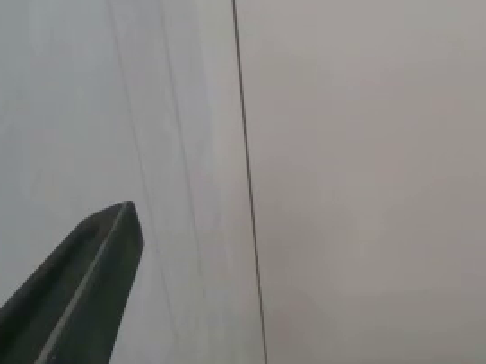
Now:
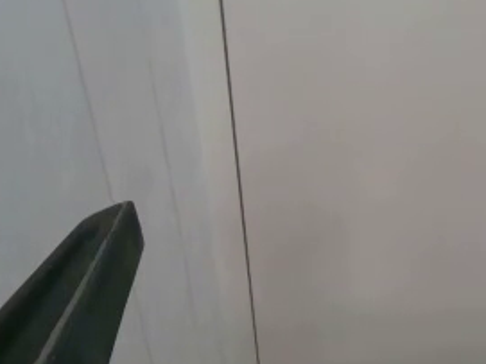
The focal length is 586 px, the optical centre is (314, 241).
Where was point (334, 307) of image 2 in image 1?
[335, 282]
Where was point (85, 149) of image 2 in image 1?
[118, 120]
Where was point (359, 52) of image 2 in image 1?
[356, 42]
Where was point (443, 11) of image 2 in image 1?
[432, 4]
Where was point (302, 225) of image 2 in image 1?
[305, 203]
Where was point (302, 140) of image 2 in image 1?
[304, 124]
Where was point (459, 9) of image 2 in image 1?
[447, 2]
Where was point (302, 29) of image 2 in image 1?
[304, 21]
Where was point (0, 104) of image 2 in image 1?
[57, 75]
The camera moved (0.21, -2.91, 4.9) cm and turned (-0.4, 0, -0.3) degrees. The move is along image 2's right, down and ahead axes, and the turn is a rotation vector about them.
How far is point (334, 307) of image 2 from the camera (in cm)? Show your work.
Match in image 1: (335, 282)
Lens distortion: small
Corrected for the turn = (335, 282) rotated by (0.4, 0, 0.3) degrees = (335, 278)
Parallax in y = 278 - 307 = -29 px
Pixels from centre = 278 - 241 = 37 px
Depth = (focal length * move down - pixels from centre * move ahead) / parallax = (586 * (-2.91) - 37 * 4.9) / (-29) = (-1705.26 - 181.3) / (-29) = -1886.56 / (-29) = 65.1 cm
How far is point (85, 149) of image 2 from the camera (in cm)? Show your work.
Match in image 1: (118, 120)
Lens distortion: small
Corrected for the turn = (118, 120) rotated by (0.4, 0, 0.3) degrees = (118, 115)
Parallax in y = 115 - 149 = -34 px
Pixels from centre = 115 - 241 = -126 px
Depth = (focal length * move down - pixels from centre * move ahead) / parallax = (586 * (-2.91) - (-126) * 4.9) / (-34) = (-1705.26 - (-617.4)) / (-34) = -1087.86 / (-34) = 32.0 cm
